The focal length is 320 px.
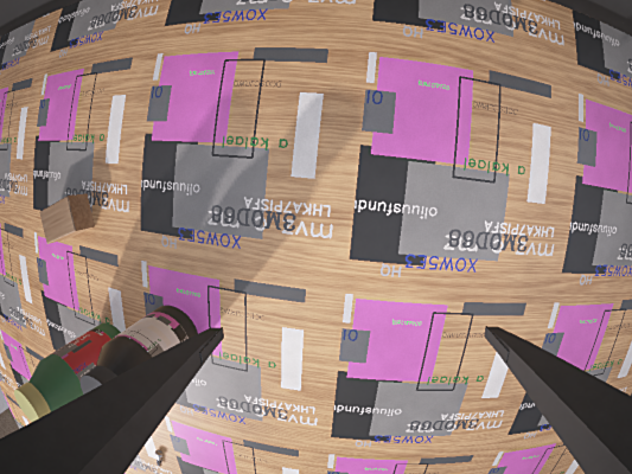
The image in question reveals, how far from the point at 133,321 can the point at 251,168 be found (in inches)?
6.83

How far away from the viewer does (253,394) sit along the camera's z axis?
0.244 m

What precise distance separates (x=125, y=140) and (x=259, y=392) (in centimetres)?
22.7

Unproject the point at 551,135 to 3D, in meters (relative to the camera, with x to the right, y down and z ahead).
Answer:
(0.165, -0.068, 0.176)

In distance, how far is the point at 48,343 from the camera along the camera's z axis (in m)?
0.282

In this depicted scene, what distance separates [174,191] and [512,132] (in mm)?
241

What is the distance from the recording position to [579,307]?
0.639 feet

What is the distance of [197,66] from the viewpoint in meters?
0.201

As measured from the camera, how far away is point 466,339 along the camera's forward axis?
211 millimetres

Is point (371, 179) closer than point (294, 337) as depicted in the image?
Yes

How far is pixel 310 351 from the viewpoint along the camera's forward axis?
0.229 metres

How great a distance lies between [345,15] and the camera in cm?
18.1

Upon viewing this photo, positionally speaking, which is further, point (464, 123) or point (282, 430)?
point (282, 430)

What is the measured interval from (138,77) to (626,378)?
53.4 cm

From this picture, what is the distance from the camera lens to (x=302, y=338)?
0.745ft

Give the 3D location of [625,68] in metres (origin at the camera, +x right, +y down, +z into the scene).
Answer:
(0.254, -0.135, 0.151)

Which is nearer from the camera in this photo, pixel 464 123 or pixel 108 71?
pixel 464 123
